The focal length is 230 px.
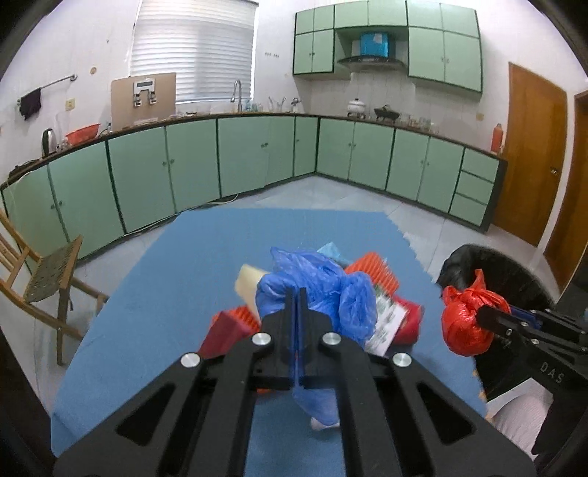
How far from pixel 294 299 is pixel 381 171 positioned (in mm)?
2413

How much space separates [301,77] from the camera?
2.577 meters

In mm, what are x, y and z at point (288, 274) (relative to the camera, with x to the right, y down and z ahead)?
(-5, 20, 132)

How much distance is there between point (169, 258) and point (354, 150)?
7.776 feet

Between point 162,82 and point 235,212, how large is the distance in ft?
5.167

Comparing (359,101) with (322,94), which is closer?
(359,101)

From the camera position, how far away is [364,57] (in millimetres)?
1786

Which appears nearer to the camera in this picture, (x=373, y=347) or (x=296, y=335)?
(x=296, y=335)

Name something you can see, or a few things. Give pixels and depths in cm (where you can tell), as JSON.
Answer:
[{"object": "wooden door", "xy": [533, 154]}, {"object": "wooden chair", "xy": [44, 283]}, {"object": "blue mat", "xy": [165, 286], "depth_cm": 32.1}, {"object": "crumpled blue plastic bag", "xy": [323, 290], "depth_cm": 13.2}]

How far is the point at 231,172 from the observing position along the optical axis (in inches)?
72.47

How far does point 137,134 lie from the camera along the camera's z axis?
1.095 meters

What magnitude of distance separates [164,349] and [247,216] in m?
0.377

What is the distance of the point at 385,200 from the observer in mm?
2180

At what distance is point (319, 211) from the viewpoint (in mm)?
580

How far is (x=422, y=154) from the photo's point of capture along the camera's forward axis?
1.838m

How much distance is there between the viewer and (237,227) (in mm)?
494

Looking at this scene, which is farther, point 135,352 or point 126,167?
point 126,167

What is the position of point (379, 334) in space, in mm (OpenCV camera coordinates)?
(86, 97, 208)
